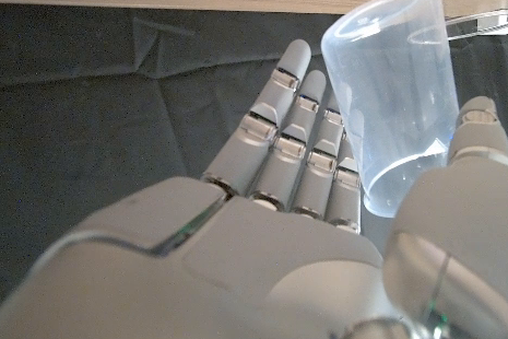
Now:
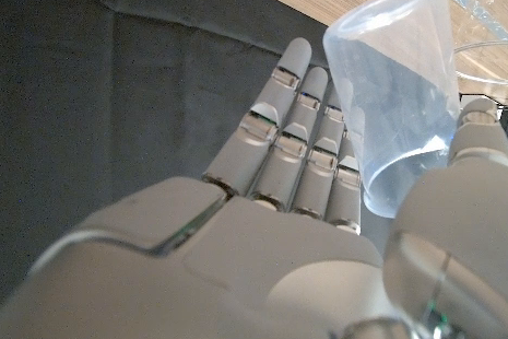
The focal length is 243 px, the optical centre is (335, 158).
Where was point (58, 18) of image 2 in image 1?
[126, 100]
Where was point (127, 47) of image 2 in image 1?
[174, 102]
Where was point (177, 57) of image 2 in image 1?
[210, 95]
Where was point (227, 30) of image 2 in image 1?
[239, 56]
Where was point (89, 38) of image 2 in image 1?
[149, 106]
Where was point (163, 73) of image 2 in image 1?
[204, 112]
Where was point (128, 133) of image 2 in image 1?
[197, 166]
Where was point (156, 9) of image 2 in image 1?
[184, 63]
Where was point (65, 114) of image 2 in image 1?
[153, 166]
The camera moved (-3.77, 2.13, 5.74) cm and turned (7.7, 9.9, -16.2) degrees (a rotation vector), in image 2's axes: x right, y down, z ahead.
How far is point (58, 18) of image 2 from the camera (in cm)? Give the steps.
Same point in image 1: (126, 100)
Lens distortion: small, but non-square pixels can throw off triangulation
Depth by eye ≈ 33.1 cm
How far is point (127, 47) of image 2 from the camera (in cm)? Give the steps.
Same point in image 1: (174, 102)
Lens distortion: small, but non-square pixels can throw off triangulation
Depth by eye ≈ 37.0 cm
